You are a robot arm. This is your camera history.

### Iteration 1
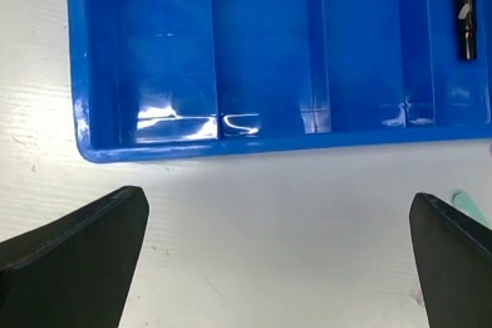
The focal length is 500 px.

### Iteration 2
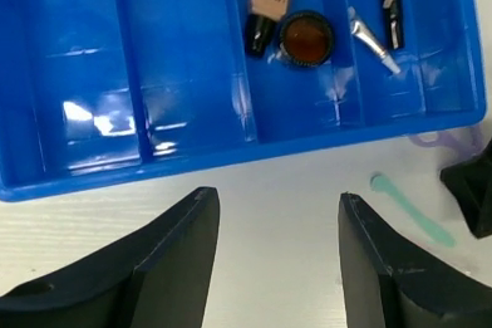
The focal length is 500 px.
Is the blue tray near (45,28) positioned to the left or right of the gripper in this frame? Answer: left

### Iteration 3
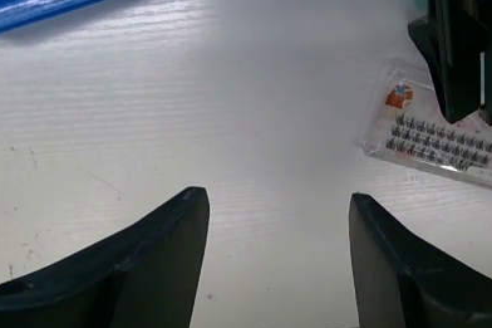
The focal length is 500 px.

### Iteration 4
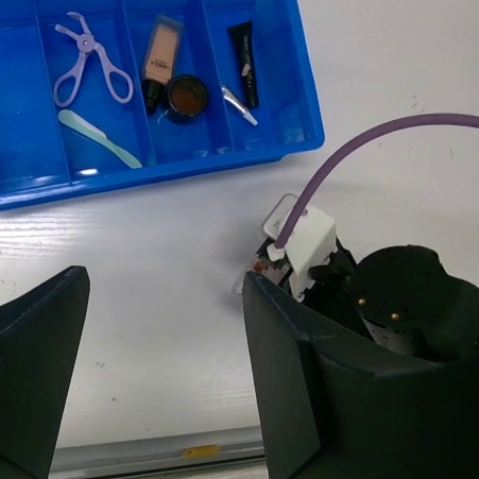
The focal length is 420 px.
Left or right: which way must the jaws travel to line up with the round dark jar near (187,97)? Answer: right
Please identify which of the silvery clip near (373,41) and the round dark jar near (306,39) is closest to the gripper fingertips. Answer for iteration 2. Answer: round dark jar
